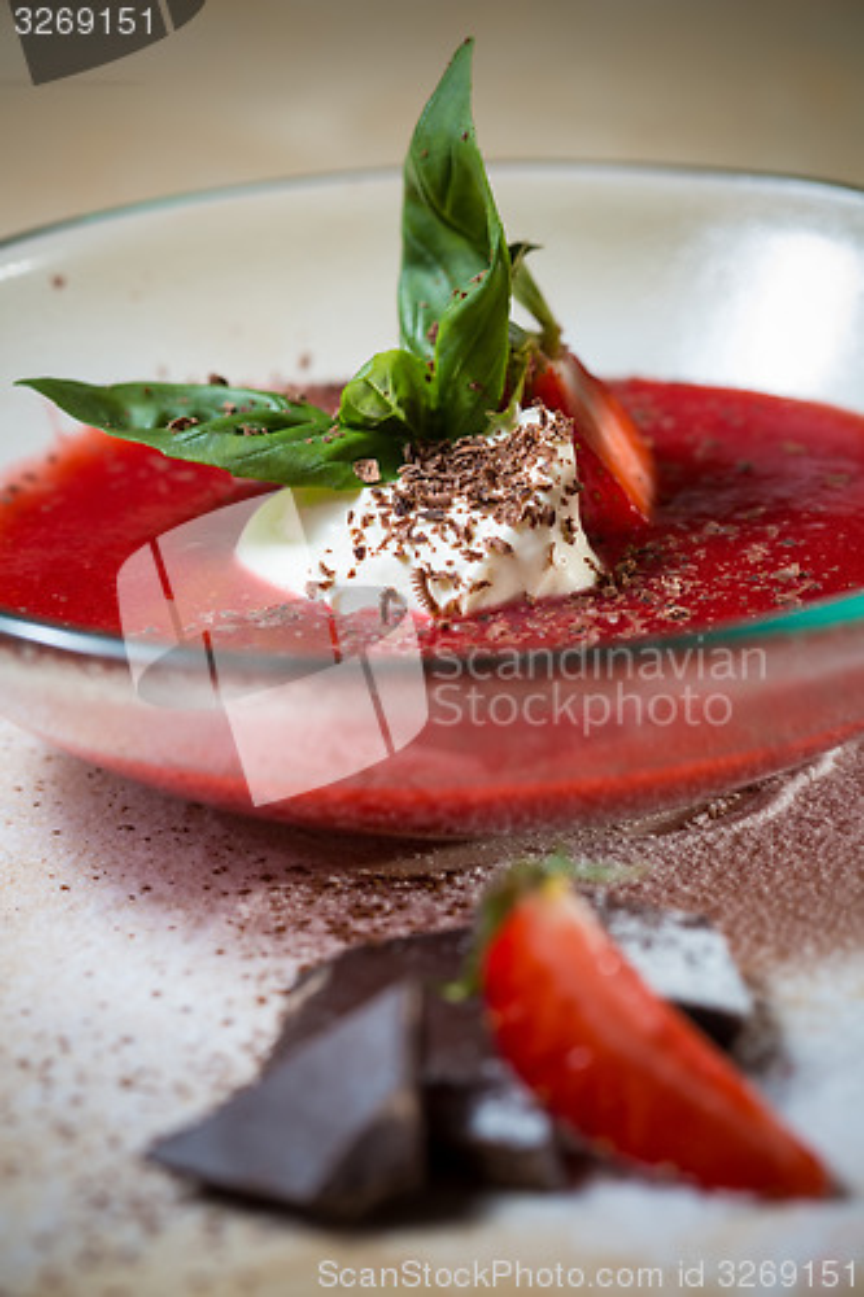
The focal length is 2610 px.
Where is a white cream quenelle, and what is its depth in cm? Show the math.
Pixel: (439, 525)
Edge pixels: (240, 556), (577, 504)
Apparent size = sqrt((577 - 240)^2 + (556 - 504)^2) = 341 px
Physical size: about 4.0 cm
Distance = focal length * physical size / apparent size = 2610 * 4.0 / 341 = 30.6 cm
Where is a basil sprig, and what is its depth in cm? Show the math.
Pixel: (395, 380)
Edge pixels: (198, 463), (504, 239)
Apparent size = sqrt((504 - 198)^2 + (463 - 239)^2) = 379 px
Physical size: about 4.6 cm
Distance = focal length * physical size / apparent size = 2610 * 4.6 / 379 = 31.7 cm
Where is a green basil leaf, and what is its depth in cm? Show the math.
Pixel: (452, 260)
Edge pixels: (457, 53), (463, 431)
Apparent size = sqrt((463 - 457)^2 + (431 - 53)^2) = 378 px
Physical size: about 4.8 cm
Distance = focal length * physical size / apparent size = 2610 * 4.8 / 378 = 33.1 cm
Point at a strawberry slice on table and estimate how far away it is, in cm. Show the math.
Pixel: (626, 1051)
Edge pixels: (491, 922), (821, 1197)
Apparent size = sqrt((821 - 491)^2 + (1197 - 922)^2) = 430 px
Physical size: about 4.0 cm
Distance = focal length * physical size / apparent size = 2610 * 4.0 / 430 = 24.3 cm
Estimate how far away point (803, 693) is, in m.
0.271
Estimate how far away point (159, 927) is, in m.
0.289
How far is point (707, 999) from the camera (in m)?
0.254
